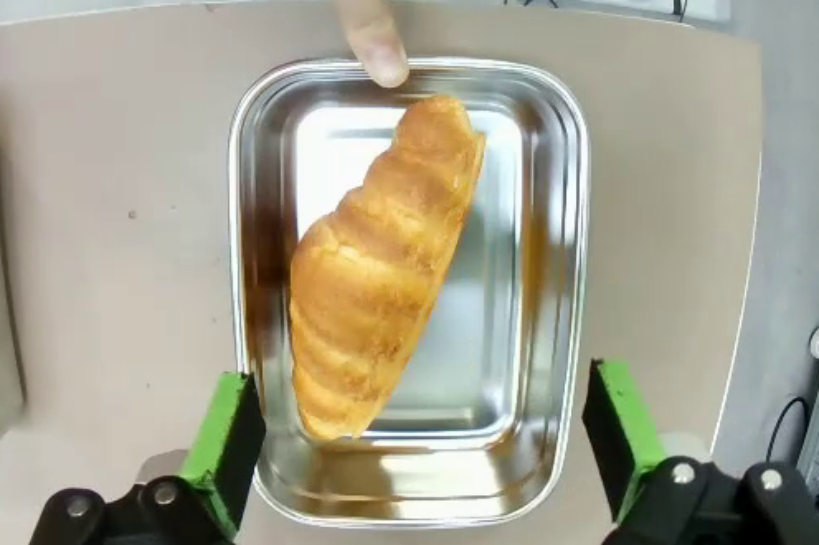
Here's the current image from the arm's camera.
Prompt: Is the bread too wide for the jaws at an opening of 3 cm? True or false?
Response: True

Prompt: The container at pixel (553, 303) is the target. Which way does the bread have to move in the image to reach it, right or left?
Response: right

